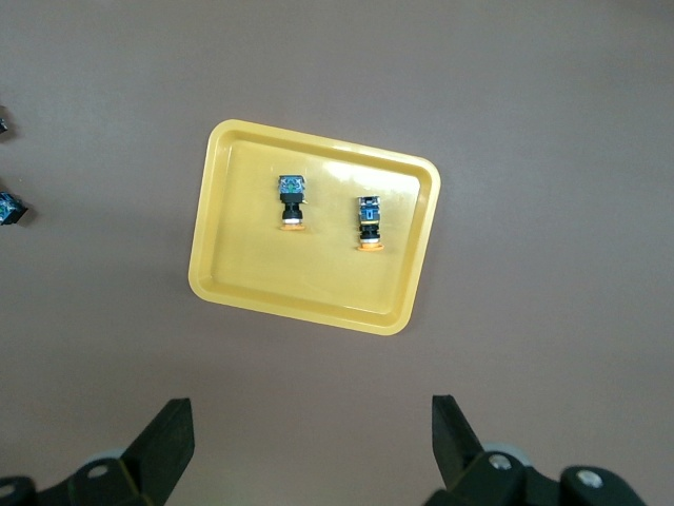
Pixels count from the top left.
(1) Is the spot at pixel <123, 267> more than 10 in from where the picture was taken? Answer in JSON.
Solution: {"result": true}
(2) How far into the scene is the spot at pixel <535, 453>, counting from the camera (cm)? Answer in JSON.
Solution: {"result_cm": 65.9}
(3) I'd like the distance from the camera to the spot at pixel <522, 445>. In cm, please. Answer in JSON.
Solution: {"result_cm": 65.7}
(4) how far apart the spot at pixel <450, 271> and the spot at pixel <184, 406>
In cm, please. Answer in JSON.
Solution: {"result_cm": 52.5}
